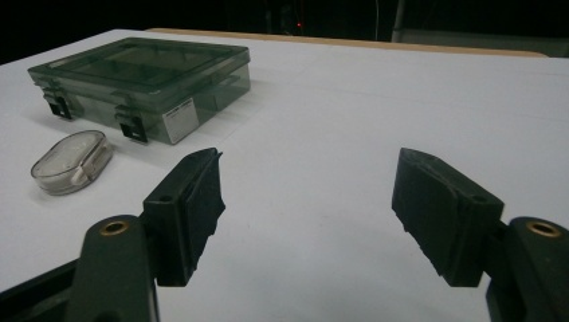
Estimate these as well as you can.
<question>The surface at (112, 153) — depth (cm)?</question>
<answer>24.9 centimetres</answer>
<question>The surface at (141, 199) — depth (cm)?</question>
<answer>20.5 centimetres</answer>
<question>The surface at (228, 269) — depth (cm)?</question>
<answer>15.7 centimetres</answer>
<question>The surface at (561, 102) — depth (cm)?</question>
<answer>26.9 centimetres</answer>
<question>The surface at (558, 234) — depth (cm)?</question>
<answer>6.1 centimetres</answer>
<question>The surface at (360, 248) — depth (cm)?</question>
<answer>16.1 centimetres</answer>
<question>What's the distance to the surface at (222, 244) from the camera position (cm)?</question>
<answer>17.0 centimetres</answer>
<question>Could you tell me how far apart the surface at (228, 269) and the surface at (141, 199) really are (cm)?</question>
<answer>9.1 centimetres</answer>
